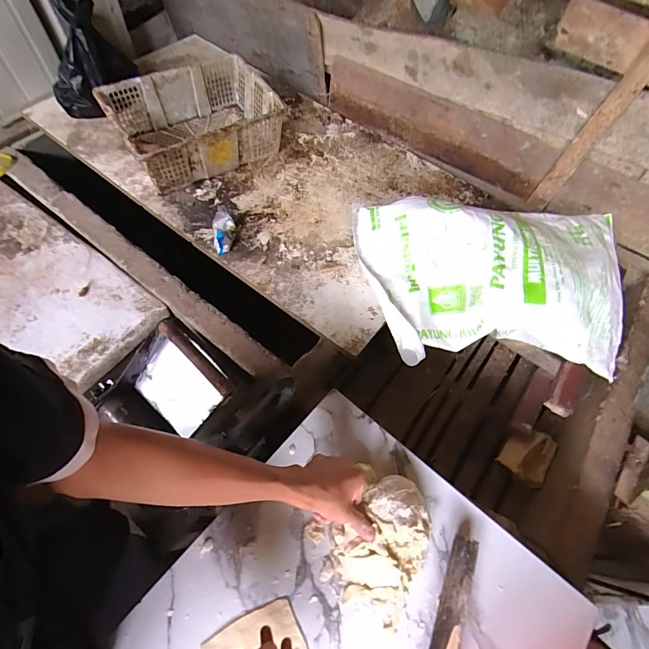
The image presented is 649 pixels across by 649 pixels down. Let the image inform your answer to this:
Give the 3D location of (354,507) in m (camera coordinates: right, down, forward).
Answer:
(0.041, 0.253, 0.518)

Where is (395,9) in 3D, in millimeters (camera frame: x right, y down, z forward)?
(226, -998, 1181)

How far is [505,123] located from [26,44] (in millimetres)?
1414

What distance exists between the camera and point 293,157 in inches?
47.82

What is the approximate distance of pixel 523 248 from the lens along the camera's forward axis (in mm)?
872

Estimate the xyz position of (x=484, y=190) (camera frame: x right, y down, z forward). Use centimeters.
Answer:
(53.1, -44.4, 123.7)

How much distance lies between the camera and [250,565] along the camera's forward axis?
53.0cm

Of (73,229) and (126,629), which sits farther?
(73,229)

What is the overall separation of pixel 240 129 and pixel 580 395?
117.3 centimetres

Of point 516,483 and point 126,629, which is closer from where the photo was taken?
point 126,629

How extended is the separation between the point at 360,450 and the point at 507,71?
3.632ft

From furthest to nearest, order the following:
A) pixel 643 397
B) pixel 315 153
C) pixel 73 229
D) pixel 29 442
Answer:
pixel 643 397
pixel 315 153
pixel 73 229
pixel 29 442

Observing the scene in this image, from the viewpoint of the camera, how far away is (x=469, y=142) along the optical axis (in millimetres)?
1234

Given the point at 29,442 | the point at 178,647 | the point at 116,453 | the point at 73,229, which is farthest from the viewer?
the point at 73,229

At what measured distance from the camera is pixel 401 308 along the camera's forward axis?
913 millimetres

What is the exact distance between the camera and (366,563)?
1.735ft

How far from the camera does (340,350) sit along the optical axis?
3.063 ft

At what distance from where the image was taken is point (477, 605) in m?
0.524

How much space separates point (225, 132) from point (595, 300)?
3.377 feet

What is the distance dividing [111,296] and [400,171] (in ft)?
3.121

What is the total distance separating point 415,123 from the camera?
128.6cm

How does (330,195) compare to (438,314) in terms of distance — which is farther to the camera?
(330,195)

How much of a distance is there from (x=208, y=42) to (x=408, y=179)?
946mm
